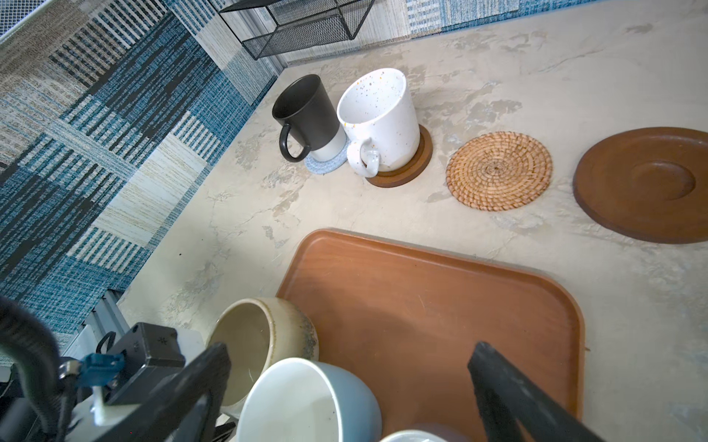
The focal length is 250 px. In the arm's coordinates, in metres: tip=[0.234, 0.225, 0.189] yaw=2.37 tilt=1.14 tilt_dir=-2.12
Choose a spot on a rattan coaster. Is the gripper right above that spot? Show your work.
Rattan coaster: at (500, 169)
Where the gripper would land: (432, 387)
Offset right in the picture ≈ 0.118 m
Offset up in the picture ≈ 0.196 m
Picture right, in the arm's axes = (cos(yaw), sin(yaw)) = (cos(2.37), sin(2.37)) = (-0.717, 0.697)
Picture up, in the arm's axes = (-sin(yaw), cos(yaw)) = (-0.697, -0.717)
Move = offset right × picture right + offset up × picture up = 0.118 × (-0.717, 0.697) + 0.196 × (-0.697, -0.717) = (-0.221, -0.058) m
New position = tip + move = (0.234, 0.225) + (-0.221, -0.058) = (0.013, 0.167) m
Length of the move = √((-0.221)² + (-0.058)²) = 0.228 m
Lined up (within 0.02 m)? 0.228 ≥ 0.02, so no
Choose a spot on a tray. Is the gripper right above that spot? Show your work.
Tray: at (402, 307)
Where the gripper would land: (432, 387)
Offset right in the picture ≈ -0.018 m
Offset up in the picture ≈ 0.067 m
Picture right, in the arm's axes = (cos(yaw), sin(yaw)) = (cos(2.37), sin(2.37)) = (-0.717, 0.697)
Picture up, in the arm's axes = (-sin(yaw), cos(yaw)) = (-0.697, -0.717)
Move = offset right × picture right + offset up × picture up = -0.018 × (-0.717, 0.697) + 0.067 × (-0.697, -0.717) = (-0.034, -0.061) m
New position = tip + move = (0.234, 0.225) + (-0.034, -0.061) = (0.200, 0.164) m
Length of the move = √((-0.034)² + (-0.061)²) = 0.070 m
Lined up (within 0.02 m)? 0.070 ≥ 0.02, so no
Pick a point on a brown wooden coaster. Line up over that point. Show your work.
Brown wooden coaster: at (640, 181)
Where the gripper would land: (432, 387)
Offset right in the picture ≈ 0.213 m
Offset up in the picture ≈ 0.138 m
Picture right, in the arm's axes = (cos(yaw), sin(yaw)) = (cos(2.37), sin(2.37)) = (-0.717, 0.697)
Picture up, in the arm's axes = (-sin(yaw), cos(yaw)) = (-0.697, -0.717)
Move = offset right × picture right + offset up × picture up = 0.213 × (-0.717, 0.697) + 0.138 × (-0.697, -0.717) = (-0.249, 0.050) m
New position = tip + move = (0.234, 0.225) + (-0.249, 0.050) = (-0.015, 0.275) m
Length of the move = √((-0.249)² + 0.050²) = 0.254 m
Lined up already (within 0.02 m)? 0.254 ≥ 0.02, so no
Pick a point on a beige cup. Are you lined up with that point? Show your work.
Beige cup: at (244, 321)
Where the gripper would land: (432, 387)
Offset right in the picture ≈ -0.164 m
Offset up in the picture ≈ 0.055 m
Picture right, in the arm's axes = (cos(yaw), sin(yaw)) = (cos(2.37), sin(2.37)) = (-0.717, 0.697)
Picture up, in the arm's axes = (-sin(yaw), cos(yaw)) = (-0.697, -0.717)
Move = offset right × picture right + offset up × picture up = -0.164 × (-0.717, 0.697) + 0.055 × (-0.697, -0.717) = (0.079, -0.154) m
New position = tip + move = (0.234, 0.225) + (0.079, -0.154) = (0.313, 0.071) m
Length of the move = √(0.079² + (-0.154)²) = 0.173 m
Lined up (within 0.02 m)? 0.173 ≥ 0.02, so no
